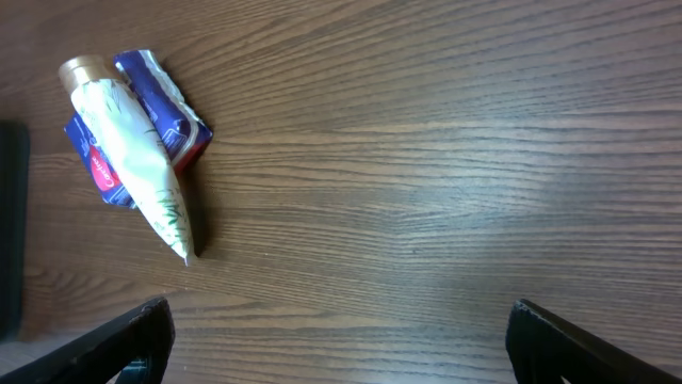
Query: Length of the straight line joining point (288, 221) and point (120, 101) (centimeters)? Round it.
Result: 19
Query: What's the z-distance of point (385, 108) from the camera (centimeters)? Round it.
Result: 30
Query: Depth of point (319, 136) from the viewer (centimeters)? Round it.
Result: 32
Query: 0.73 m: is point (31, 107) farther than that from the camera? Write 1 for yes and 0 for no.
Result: 0
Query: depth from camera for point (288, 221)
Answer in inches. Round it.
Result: 13
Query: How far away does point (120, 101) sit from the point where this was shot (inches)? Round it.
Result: 12
